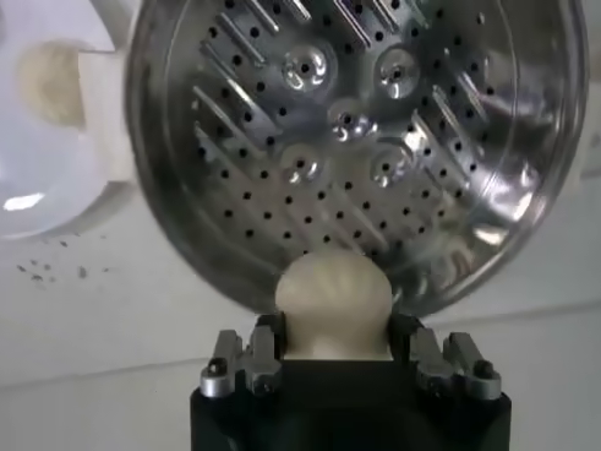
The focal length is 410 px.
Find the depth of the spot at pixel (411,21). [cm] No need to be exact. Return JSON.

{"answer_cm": 30}

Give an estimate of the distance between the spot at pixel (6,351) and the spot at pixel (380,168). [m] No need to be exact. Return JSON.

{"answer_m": 0.53}

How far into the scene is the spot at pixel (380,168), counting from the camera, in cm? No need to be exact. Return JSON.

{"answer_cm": 34}

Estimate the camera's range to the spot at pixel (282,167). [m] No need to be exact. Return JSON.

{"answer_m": 0.34}

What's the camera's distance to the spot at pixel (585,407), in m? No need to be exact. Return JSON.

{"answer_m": 0.42}

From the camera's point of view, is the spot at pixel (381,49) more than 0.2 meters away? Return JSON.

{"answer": true}

